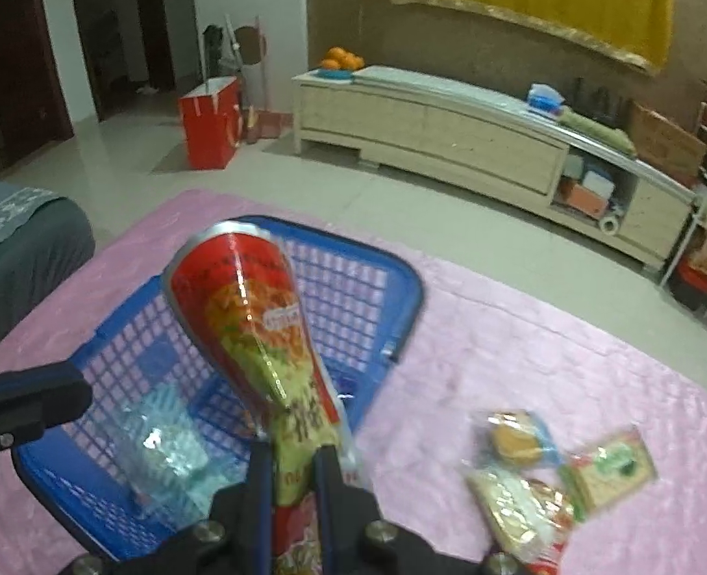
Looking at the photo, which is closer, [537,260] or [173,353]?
[173,353]

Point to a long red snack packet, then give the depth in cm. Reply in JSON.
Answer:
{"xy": [256, 327], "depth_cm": 12.8}

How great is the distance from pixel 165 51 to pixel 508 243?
320.2 cm

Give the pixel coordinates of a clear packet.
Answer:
(168, 451)

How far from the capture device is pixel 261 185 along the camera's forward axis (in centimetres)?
155.4

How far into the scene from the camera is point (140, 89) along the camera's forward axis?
3085 mm

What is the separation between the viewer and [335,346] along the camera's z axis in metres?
0.360

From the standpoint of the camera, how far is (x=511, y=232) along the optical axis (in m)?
1.442

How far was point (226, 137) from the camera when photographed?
1643 millimetres

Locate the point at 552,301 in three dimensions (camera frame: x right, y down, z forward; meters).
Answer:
(0.651, 0.021, 1.180)

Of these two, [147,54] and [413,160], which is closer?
[413,160]

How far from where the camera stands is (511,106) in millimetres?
1360

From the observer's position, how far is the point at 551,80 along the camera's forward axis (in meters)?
1.433

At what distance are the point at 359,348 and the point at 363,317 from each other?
0.110 feet

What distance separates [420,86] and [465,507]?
1.491 metres

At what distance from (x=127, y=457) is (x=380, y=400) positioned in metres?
0.223

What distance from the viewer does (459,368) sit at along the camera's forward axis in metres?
0.389

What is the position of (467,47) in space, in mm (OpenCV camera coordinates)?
(546, -1093, 1514)

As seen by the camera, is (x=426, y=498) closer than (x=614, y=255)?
Yes
